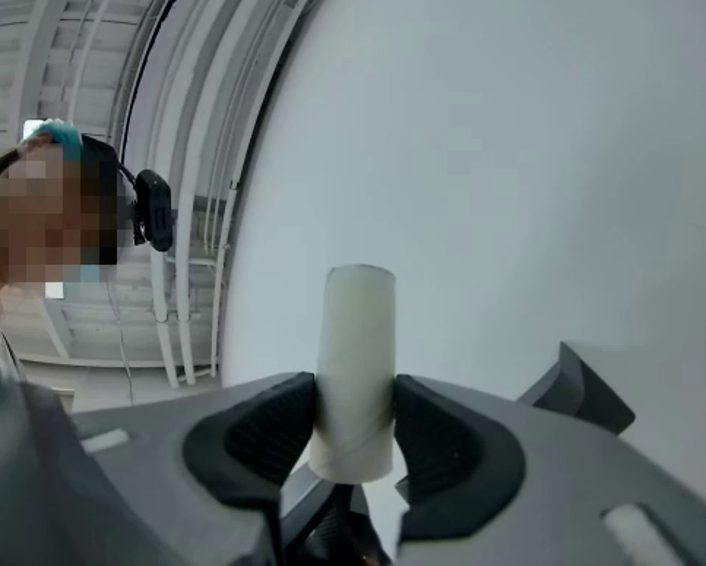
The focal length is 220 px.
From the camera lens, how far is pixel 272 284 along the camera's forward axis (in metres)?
0.73

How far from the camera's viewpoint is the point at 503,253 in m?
0.20

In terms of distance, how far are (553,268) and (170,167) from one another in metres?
1.54

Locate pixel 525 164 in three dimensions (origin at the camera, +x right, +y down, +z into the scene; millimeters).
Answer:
(173, -115, 169)

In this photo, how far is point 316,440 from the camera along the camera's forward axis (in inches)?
4.33

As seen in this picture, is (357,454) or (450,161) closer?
(357,454)

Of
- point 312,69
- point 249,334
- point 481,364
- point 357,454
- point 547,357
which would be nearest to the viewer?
point 357,454

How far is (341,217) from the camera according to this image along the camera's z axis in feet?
1.38

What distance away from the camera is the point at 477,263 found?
0.718 feet

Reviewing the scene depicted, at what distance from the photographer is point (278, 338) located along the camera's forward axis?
67.4 cm

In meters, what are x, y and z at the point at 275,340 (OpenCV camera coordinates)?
(-0.252, 0.189, 0.698)

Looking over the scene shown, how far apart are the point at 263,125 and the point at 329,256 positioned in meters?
1.15

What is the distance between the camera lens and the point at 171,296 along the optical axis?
4.987ft

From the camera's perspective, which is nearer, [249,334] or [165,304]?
[249,334]

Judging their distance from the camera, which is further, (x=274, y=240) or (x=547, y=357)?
(x=274, y=240)

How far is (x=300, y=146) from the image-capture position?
60.8 centimetres

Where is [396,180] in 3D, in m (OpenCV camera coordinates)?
(0.066, -0.153, 0.306)

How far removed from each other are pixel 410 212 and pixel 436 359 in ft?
0.64

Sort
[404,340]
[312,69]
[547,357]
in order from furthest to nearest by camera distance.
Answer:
[312,69] > [404,340] > [547,357]

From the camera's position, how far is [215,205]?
1.25 metres

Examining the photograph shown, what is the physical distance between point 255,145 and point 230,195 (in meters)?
0.36

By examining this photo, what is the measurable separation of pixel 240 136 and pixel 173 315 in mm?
1443

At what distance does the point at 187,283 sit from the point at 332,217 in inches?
57.11
